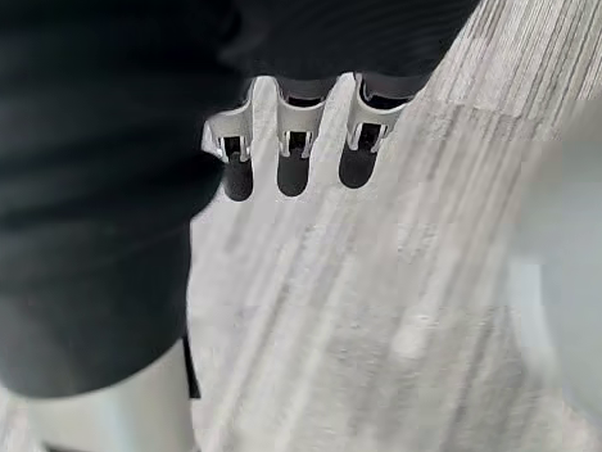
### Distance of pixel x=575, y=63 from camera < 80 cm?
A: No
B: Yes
B

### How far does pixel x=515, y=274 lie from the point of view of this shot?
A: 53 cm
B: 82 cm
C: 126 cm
A

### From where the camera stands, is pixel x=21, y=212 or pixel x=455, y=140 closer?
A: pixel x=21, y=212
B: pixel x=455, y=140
A

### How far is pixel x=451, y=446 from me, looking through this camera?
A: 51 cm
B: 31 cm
A

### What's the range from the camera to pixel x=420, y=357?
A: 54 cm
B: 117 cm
A

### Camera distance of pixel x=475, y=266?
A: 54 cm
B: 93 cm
A

